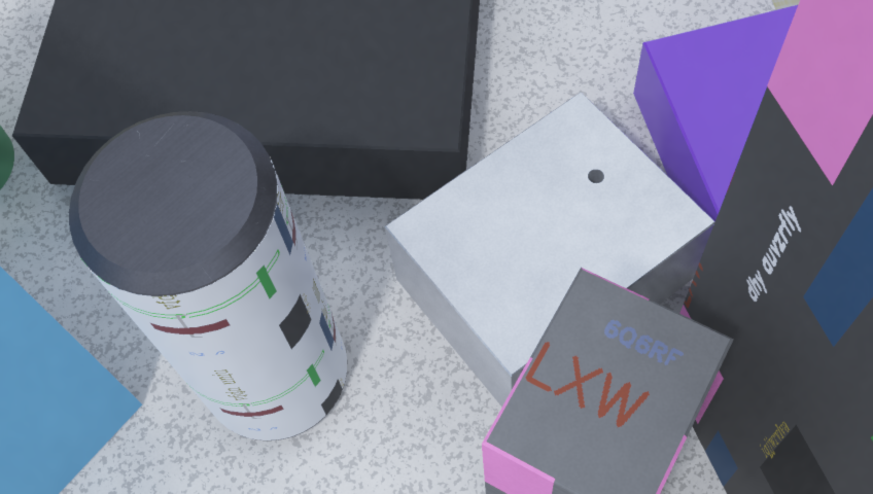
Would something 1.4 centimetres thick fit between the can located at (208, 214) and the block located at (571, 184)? yes
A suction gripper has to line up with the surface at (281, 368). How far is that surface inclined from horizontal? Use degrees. around 90°
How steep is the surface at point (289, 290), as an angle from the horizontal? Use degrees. around 90°
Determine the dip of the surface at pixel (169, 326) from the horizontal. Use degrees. around 90°
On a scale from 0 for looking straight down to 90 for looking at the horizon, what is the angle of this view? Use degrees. around 27°
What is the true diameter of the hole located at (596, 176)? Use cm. around 0.6 centimetres
